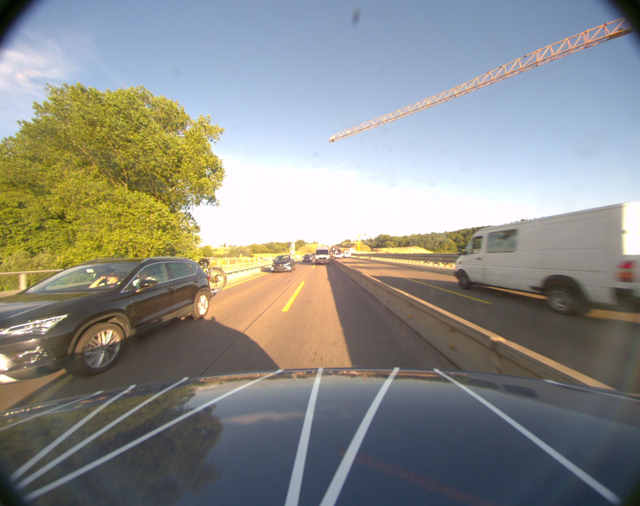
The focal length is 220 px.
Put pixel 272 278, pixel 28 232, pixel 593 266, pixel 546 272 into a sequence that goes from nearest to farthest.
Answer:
pixel 593 266, pixel 546 272, pixel 272 278, pixel 28 232

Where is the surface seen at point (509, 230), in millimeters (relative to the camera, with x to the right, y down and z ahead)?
(5137, -677, 6126)

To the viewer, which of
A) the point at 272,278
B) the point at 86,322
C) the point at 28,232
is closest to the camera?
the point at 86,322

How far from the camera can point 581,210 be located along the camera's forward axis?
4.54 metres

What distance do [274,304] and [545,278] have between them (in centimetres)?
741

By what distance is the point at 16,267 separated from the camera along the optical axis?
3068 cm

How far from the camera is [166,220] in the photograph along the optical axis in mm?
21533

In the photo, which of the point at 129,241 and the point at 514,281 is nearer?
the point at 514,281

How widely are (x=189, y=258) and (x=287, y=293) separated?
19.3 m

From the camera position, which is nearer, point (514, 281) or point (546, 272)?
point (546, 272)

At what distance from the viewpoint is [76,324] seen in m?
2.87

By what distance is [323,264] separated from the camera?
3041 cm

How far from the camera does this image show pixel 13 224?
40703 millimetres

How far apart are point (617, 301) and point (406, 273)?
470 inches

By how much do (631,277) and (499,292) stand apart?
119 inches

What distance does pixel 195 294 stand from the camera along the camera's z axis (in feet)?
17.6

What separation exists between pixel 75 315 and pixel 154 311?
114cm

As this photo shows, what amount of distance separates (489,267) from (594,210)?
306 centimetres

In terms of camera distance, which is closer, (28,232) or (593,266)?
(593,266)

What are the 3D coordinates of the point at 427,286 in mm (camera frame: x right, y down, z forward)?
(4710, 1371, 10017)

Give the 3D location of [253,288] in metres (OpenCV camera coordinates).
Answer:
(-3.44, 1.68, 11.35)

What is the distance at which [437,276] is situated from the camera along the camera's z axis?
13284 millimetres

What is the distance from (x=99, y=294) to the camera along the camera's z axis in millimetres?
4529
